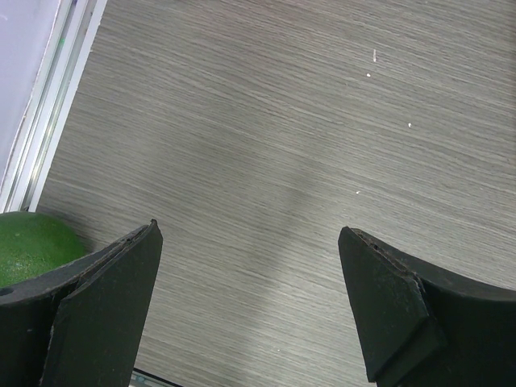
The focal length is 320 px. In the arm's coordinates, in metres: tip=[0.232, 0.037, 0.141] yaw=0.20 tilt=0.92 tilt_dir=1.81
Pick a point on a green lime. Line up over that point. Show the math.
Green lime: pixel (38, 243)
Spot straight below the gripper: (260, 221)
Gap right in the picture ≈ -0.162 m
Gap up in the picture ≈ -0.014 m
Picture right, in the arm's axes = (cos(yaw), sin(yaw)) = (cos(0.20), sin(0.20)) = (0.980, 0.199)
Picture up, in the arm's axes = (-sin(yaw), cos(yaw)) = (-0.199, 0.980)
Move = gap right × picture right + gap up × picture up = -0.162 × (0.980, 0.199) + (-0.014) × (-0.199, 0.980) = (-0.156, -0.046) m
Goal = tip + move = (0.232, 0.037) + (-0.156, -0.046) = (0.076, -0.009) m
Length of the move = √((-0.156)² + (-0.046)²) = 0.163 m
Lined up already (within 0.02 m)? 0.163 ≥ 0.02, so no
